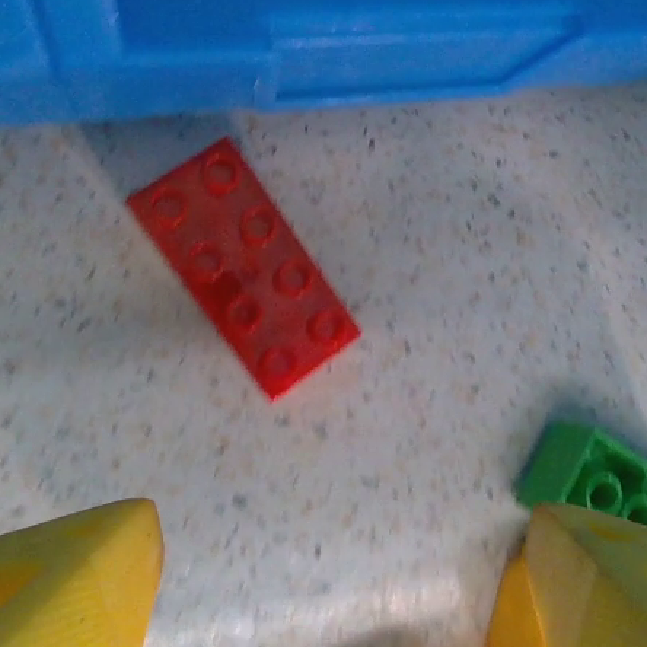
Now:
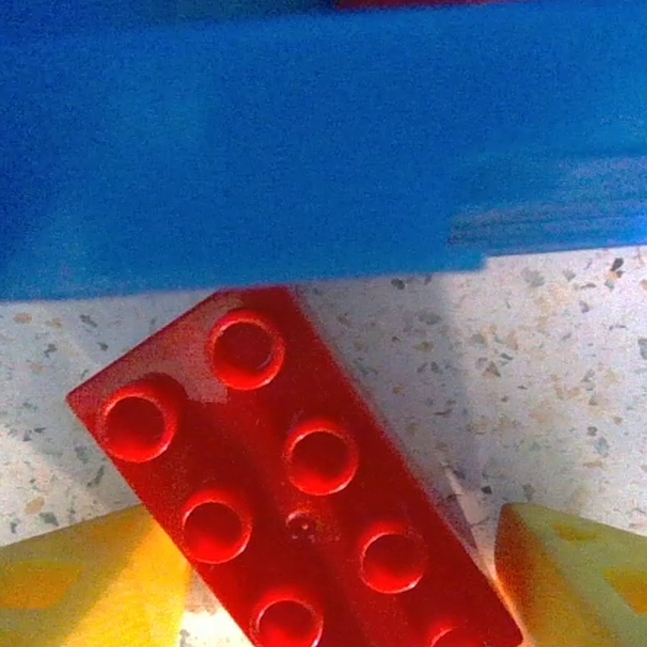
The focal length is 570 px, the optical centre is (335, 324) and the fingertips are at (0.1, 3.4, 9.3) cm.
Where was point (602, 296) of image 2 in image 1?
[366, 161]
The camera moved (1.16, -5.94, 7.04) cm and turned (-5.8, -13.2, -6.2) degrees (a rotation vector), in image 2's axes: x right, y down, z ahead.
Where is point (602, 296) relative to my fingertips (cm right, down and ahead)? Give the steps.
Same point in image 1: (366, 161)
Lens distortion: small
With the camera's turn undone = (366, 161) rotated by (5.8, 13.2, 6.2) degrees = (528, 100)
Shift in y = 100 − 296 = -196 px
Pixels from centre = 100 − 324 = -224 px
Depth = (focal length × move down − pixels from centre × move ahead) / shift = (570 × (-5.94) − (-224) × 7.04) / (-196) = (-3385.8 − (-1576.96)) / (-196) = -1808.84 / (-196) = 9.2 cm
Right of the camera = (x − centre x) × depth / focal length = (602 − 335) × 9.2 / 570 = 4.3 cm
Down from the camera = (y − centre y) × depth / focal length = (296 − 324) × 9.2 / 570 = -0.5 cm
From the fingertips = (right, down, depth) − fingertips = (4.3, -0.5, 9.2) − (0.1, 3.4, 9.3) = (4.2, -3.9, -0.1) cm
Between the fingers? no
